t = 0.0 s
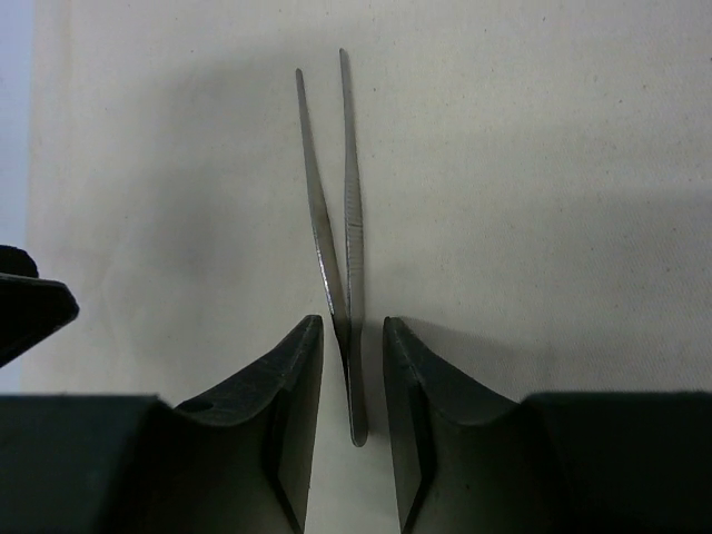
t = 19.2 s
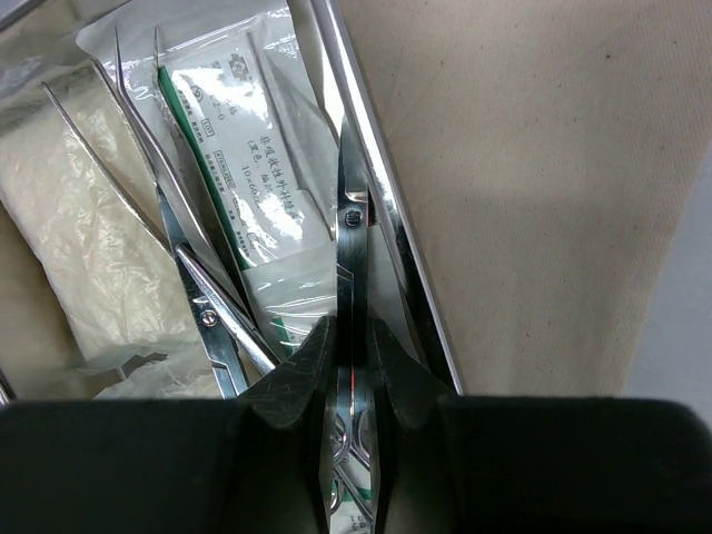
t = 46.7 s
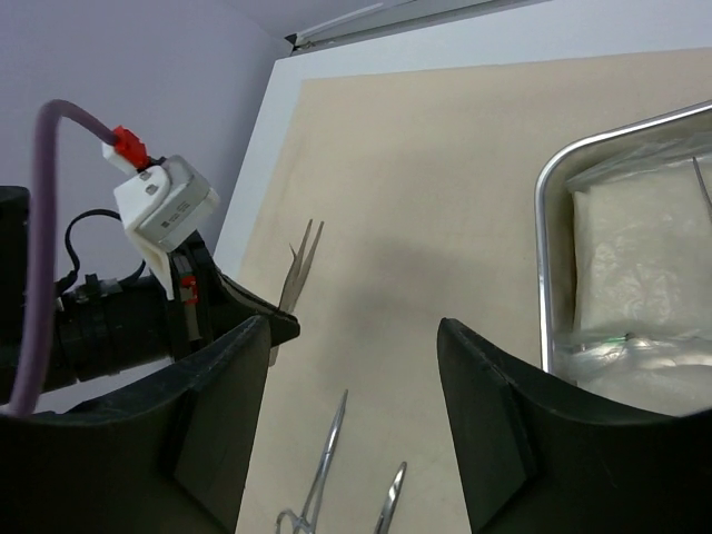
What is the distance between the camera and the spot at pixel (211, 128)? Close to 0.626 metres.
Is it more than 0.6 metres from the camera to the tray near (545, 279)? Nope.
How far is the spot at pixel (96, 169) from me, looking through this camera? Its depth is about 0.546 metres.
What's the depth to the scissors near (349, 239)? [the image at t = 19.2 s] Depth: 0.129 metres.
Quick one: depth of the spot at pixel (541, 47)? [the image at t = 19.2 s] I'd estimate 0.113 metres.
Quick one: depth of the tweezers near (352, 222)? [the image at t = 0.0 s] Around 0.150 metres.
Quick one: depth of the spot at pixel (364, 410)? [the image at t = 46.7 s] Maybe 0.366 metres.
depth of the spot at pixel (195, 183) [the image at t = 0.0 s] The camera is 0.193 metres from the spot at pixel (195, 183).
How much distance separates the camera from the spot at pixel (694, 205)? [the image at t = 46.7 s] The depth is 0.222 metres.
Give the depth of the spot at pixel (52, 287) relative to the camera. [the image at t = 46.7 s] Maybe 0.245 metres.
